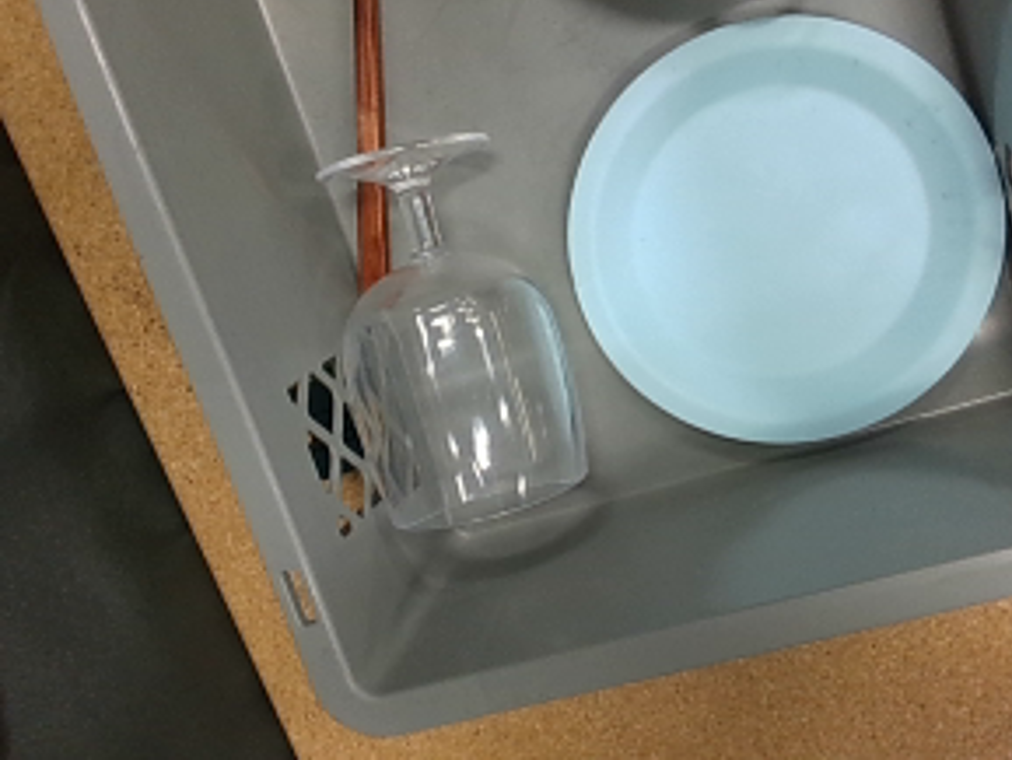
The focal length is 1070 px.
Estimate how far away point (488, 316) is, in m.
0.397
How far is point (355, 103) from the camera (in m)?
0.438
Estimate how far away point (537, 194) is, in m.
0.437
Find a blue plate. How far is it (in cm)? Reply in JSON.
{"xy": [789, 215], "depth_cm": 42.2}
